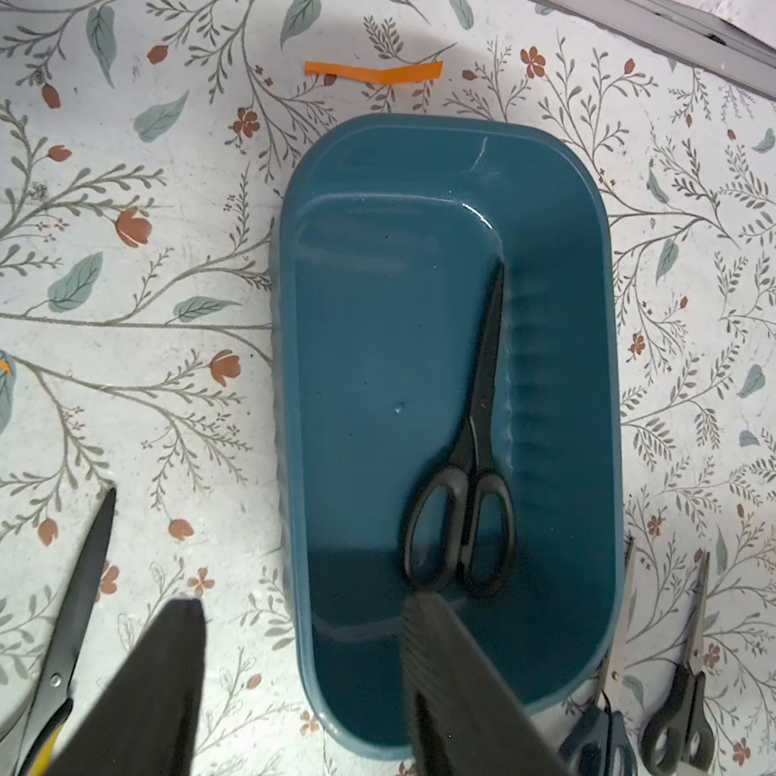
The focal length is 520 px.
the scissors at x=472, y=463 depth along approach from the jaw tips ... 16.5 centimeters
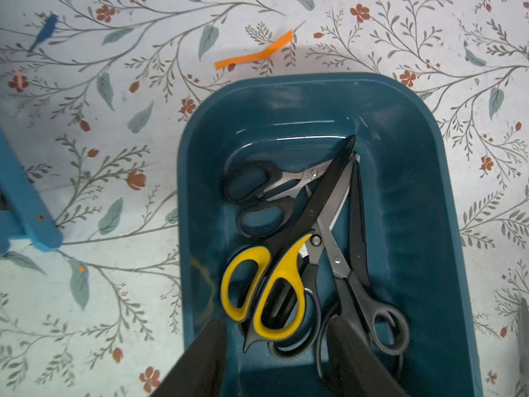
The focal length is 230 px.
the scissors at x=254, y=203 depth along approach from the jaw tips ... 11.3 centimeters
